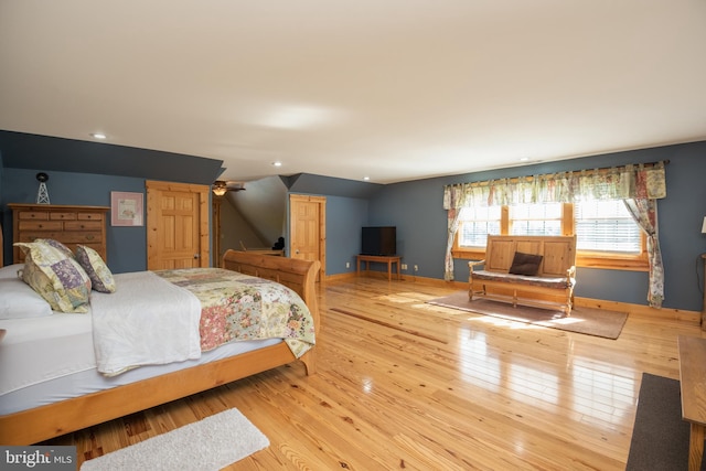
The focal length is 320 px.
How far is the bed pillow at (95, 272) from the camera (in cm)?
221.5
